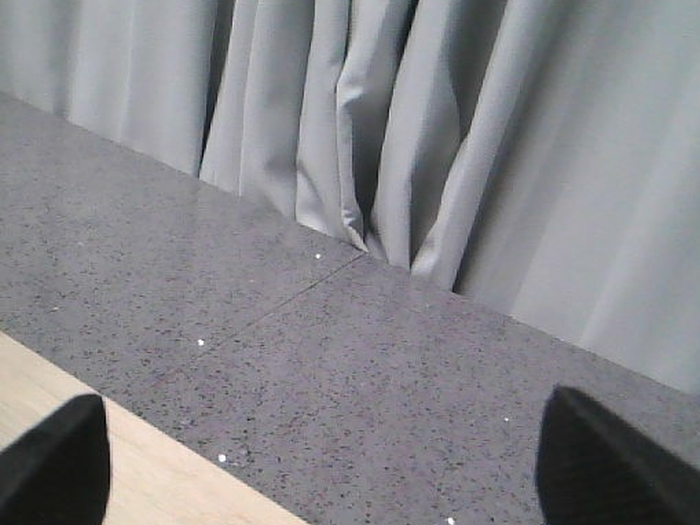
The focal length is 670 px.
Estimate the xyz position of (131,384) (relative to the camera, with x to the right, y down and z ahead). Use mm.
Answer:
(-123, 68, 378)

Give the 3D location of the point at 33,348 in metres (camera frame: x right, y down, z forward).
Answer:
(-0.181, 0.049, 0.385)

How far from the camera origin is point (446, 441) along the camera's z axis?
0.401 m

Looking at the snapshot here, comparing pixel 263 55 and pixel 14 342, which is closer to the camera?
pixel 14 342

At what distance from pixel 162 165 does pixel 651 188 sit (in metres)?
0.459

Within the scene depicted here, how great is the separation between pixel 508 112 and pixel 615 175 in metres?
0.096

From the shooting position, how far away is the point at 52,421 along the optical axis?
9.5 cm

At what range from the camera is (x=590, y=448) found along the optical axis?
3.82 inches

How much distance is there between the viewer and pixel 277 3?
1.889 feet

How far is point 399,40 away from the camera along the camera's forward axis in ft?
1.784

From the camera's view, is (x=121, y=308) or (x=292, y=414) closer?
(x=292, y=414)

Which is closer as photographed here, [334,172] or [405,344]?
[405,344]

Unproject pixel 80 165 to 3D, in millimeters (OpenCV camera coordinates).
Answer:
(-258, -93, 642)

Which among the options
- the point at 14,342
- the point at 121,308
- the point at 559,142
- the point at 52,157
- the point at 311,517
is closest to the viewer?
the point at 311,517

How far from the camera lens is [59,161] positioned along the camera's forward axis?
641mm

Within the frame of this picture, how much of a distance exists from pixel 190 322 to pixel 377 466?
16.3 centimetres

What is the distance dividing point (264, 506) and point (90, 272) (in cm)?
24.8

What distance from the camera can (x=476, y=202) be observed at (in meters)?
0.557

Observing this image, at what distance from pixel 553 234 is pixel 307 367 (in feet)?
0.837

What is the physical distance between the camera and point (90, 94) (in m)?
0.733

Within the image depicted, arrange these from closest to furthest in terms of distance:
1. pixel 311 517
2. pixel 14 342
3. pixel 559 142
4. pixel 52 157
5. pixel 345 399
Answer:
pixel 311 517, pixel 14 342, pixel 345 399, pixel 559 142, pixel 52 157

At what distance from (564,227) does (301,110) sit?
257 mm

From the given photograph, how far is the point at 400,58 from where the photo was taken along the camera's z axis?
21.74 inches
